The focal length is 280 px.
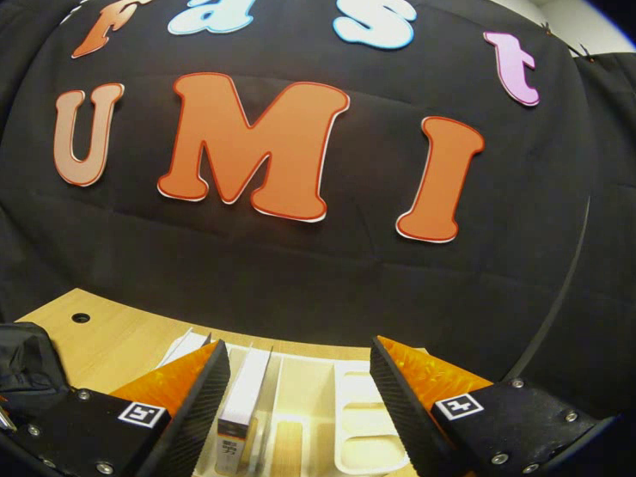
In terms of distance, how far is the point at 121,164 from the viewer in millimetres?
496

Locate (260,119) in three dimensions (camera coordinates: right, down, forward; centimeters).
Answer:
(-10.3, -25.6, 46.8)

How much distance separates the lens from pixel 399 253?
22.57 inches

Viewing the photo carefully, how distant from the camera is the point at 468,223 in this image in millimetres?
555

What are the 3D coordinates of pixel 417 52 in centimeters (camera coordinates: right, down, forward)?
(22.5, -43.8, 42.9)

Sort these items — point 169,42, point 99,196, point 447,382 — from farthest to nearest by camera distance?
point 99,196
point 169,42
point 447,382

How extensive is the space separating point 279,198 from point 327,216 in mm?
100

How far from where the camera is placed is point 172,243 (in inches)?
22.28

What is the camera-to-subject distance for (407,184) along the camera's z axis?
0.518 metres

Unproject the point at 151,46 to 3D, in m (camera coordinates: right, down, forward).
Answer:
(-0.378, -0.520, 0.407)

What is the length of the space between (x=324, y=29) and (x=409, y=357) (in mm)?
627

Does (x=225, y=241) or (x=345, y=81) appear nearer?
(x=345, y=81)

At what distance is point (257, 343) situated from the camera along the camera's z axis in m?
0.637

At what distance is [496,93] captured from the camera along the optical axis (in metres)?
0.456

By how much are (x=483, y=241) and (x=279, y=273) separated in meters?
0.484

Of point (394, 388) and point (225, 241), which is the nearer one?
point (394, 388)

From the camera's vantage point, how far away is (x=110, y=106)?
44.4 cm

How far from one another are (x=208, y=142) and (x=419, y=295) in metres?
0.604

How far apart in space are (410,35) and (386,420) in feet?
2.567

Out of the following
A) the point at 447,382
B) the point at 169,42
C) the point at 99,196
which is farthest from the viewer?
the point at 99,196

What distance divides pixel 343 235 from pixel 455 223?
0.835 feet

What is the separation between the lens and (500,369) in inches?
29.40

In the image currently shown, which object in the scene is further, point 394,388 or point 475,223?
point 475,223
